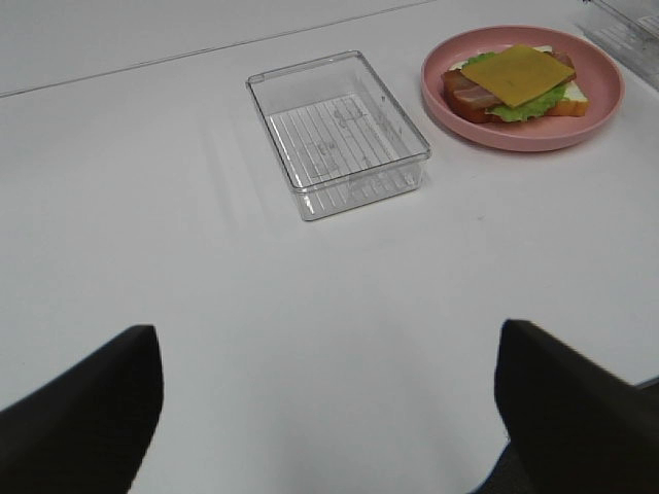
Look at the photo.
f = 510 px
how far the plate at (516, 139) from gripper fingers
Measure in metres. Just the number. -> 0.437
